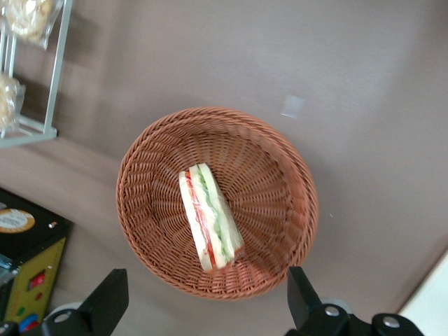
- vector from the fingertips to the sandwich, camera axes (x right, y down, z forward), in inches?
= (0.0, 1.1, 7.0)
